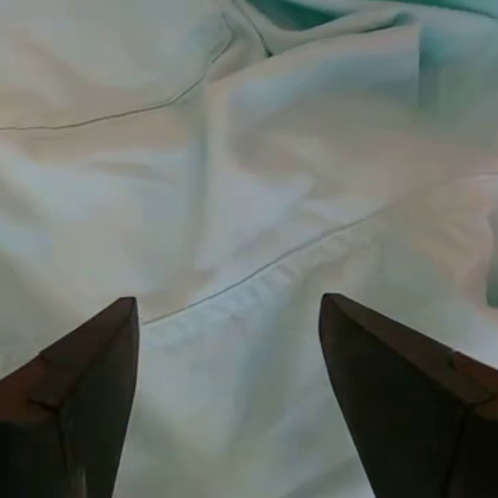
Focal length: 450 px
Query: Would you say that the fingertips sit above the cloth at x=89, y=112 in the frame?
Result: No.
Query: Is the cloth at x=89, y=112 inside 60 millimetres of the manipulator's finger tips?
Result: No.
